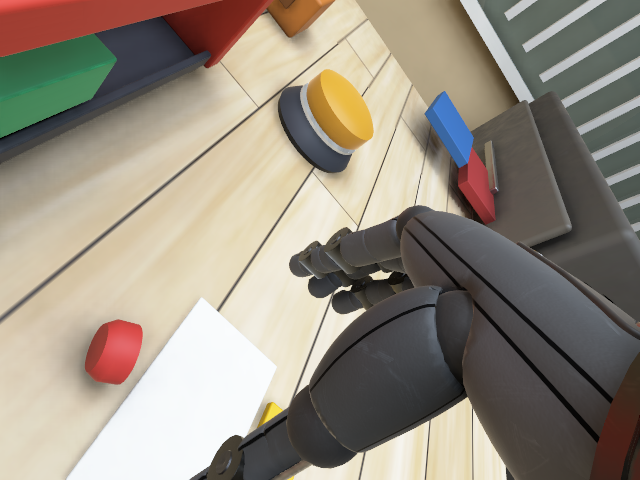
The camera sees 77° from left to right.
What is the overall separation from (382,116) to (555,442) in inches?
31.46

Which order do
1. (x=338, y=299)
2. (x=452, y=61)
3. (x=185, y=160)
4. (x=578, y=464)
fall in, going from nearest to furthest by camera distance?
(x=578, y=464) → (x=338, y=299) → (x=185, y=160) → (x=452, y=61)

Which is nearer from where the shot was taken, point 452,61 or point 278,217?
point 278,217

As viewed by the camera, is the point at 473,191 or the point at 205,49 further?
the point at 473,191

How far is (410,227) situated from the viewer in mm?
111

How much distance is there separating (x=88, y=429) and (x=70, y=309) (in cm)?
7.1

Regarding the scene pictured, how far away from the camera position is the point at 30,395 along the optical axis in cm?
21.5

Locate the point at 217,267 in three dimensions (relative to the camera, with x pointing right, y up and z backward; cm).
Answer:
(-8.8, -2.3, -34.2)

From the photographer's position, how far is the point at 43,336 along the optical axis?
0.23 metres

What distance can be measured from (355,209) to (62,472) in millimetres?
430

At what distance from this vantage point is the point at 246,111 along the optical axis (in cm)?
46.6

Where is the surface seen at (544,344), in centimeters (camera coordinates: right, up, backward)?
(3.4, -1.6, -6.2)

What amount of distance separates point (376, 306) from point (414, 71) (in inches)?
65.95

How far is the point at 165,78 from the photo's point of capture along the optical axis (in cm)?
34.4

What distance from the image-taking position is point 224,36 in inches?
15.20

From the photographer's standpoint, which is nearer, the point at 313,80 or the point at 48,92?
the point at 48,92

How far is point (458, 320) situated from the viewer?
76 mm

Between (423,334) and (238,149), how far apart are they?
0.38m

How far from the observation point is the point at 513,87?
145.2 centimetres

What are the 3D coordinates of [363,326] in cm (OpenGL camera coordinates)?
(0.9, -1.8, -8.4)

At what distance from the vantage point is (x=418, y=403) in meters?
0.08

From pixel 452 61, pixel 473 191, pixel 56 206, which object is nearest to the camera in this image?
pixel 56 206

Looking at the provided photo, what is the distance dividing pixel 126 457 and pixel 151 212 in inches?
6.74
